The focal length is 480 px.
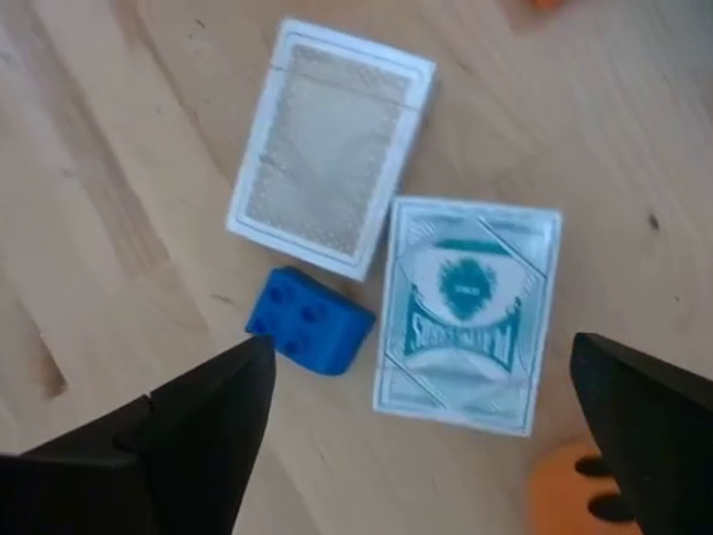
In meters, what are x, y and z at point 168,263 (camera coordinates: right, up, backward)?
(-0.093, 0.002, -0.241)

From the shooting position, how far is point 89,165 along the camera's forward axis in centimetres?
24.6

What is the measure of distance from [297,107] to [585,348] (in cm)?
14.7

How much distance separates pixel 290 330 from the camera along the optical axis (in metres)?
0.207

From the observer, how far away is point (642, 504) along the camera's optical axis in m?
0.080

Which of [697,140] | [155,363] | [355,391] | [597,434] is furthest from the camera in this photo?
[155,363]

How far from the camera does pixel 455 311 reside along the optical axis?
0.189 meters

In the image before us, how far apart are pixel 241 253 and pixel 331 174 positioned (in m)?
0.064

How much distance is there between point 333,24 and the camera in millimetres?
207

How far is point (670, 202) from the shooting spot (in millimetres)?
181

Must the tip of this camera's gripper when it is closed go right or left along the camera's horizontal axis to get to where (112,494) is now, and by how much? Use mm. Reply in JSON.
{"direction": "left", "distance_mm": 42}

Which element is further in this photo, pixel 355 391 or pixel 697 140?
pixel 355 391

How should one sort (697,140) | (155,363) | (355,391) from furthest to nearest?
(155,363), (355,391), (697,140)

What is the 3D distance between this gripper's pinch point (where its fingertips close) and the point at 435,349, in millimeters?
87

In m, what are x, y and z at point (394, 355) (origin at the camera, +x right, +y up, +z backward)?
(0.016, -0.036, -0.197)

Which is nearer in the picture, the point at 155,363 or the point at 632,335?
the point at 632,335

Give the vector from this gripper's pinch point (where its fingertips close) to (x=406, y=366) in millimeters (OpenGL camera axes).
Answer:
(6, -21, -87)

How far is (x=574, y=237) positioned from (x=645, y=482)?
12.9cm

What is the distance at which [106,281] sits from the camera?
0.251 meters

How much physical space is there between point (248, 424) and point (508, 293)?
0.123 m

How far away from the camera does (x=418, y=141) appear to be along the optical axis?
0.203 metres

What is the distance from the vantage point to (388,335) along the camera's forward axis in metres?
0.197

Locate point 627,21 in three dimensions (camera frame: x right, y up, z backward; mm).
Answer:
(104, 94, -178)

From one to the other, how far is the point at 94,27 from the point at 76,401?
0.194 meters

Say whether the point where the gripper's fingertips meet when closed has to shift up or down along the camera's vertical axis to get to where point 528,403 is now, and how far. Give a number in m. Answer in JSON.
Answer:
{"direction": "down", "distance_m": 0.034}

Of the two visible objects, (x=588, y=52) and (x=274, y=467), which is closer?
(x=588, y=52)

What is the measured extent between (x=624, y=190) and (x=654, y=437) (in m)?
0.136
